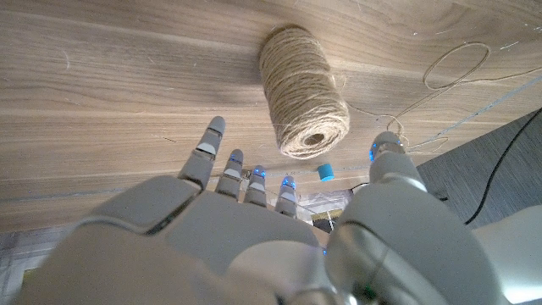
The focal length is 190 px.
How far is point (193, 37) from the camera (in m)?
0.177
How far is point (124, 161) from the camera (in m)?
0.334
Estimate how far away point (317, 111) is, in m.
0.149
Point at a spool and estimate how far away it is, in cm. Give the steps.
Location: (304, 89)
Opposite edges: (267, 100), (335, 82)
Apparent size = sqrt((335 - 267)^2 + (100 - 82)^2) = 70 px
Actual size ≈ 6.3 cm
Distance from the camera = focal length * actual size / apparent size = 190 * 6.3 / 70 = 17.1 cm
